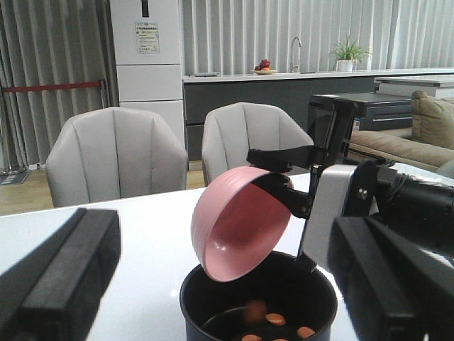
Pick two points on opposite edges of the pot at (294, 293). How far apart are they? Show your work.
Physical span: about 16.3 cm
Edge pixels: (180, 296), (335, 296)
Apparent span = 335 - 180 = 155 px
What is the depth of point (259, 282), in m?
0.459
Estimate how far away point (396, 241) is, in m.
0.086
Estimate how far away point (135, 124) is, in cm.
133.1
